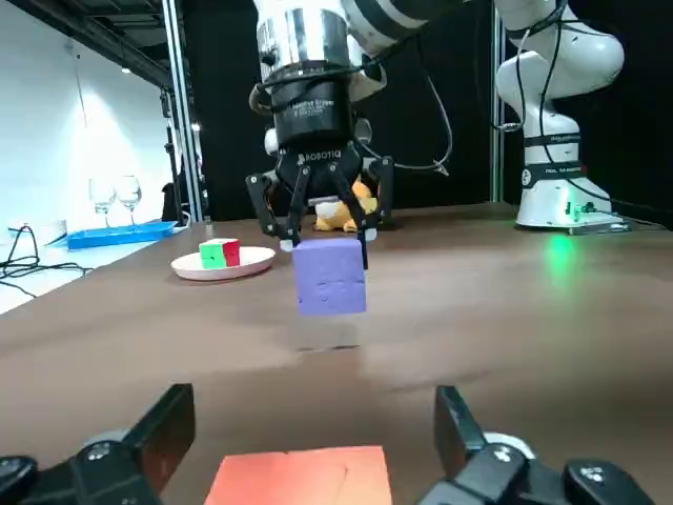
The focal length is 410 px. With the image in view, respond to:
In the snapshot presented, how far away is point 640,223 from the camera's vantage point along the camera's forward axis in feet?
2.92

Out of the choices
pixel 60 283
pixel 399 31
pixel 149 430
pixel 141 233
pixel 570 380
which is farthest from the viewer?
pixel 141 233

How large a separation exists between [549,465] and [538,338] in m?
0.17

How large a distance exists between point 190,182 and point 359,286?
4.444 ft

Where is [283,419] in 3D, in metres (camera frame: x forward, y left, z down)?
(0.281, 0.038, 0.111)

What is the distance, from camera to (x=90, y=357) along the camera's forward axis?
403 millimetres

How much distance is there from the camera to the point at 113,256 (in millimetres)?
973

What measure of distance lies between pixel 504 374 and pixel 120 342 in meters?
0.38

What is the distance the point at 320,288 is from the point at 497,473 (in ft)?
0.82

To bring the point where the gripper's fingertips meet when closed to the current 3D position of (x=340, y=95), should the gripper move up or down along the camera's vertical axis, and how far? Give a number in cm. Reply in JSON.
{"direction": "up", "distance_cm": 19.3}

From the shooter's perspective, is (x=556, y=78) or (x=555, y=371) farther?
(x=556, y=78)

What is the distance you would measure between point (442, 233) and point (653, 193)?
1.444ft

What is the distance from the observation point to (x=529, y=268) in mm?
616

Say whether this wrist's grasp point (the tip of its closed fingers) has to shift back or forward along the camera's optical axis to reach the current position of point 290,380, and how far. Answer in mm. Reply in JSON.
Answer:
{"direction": "forward", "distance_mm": 176}

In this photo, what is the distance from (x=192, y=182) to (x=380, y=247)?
3.160 ft

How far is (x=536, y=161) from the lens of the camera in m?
0.90

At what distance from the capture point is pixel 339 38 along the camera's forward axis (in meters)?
0.35

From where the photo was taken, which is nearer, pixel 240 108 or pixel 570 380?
pixel 570 380

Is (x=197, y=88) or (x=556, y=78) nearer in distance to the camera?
(x=556, y=78)

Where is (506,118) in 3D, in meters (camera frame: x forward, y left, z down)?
(1.508, -0.624, -0.520)

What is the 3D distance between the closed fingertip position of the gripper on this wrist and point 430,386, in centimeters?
17.9

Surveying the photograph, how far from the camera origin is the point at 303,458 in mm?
154

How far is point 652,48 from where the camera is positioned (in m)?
0.79

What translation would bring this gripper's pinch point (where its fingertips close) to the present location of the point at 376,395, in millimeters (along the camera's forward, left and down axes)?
(147, -37, 51)

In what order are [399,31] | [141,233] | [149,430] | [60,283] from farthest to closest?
[141,233] → [60,283] → [399,31] → [149,430]

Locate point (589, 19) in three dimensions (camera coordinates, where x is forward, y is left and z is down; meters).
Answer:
(0.813, -0.504, -0.480)

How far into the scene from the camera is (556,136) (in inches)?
34.07
